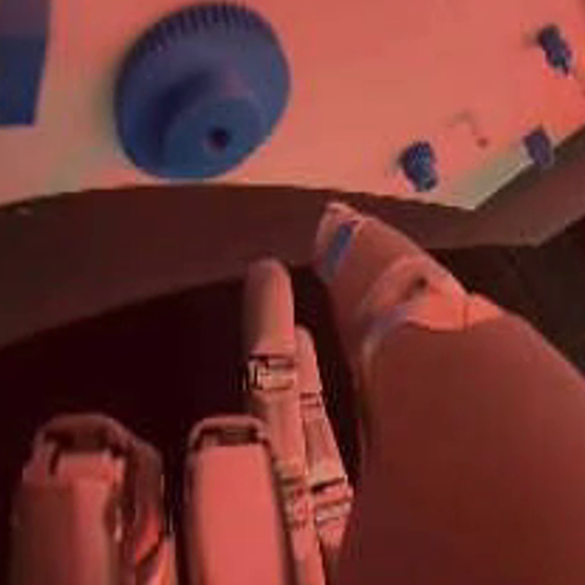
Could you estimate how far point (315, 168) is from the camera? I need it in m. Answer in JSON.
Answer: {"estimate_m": 0.217}
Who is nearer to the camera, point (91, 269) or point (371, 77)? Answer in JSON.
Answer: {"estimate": "point (371, 77)"}
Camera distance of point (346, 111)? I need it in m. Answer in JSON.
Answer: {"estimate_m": 0.186}
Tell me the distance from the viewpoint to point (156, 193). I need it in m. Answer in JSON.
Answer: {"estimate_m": 0.191}
